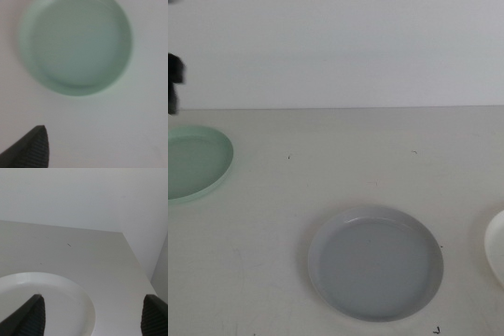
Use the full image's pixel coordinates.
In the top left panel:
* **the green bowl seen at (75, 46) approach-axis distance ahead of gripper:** 10.3 inches
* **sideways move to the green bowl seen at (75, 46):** 2.2 inches to the left
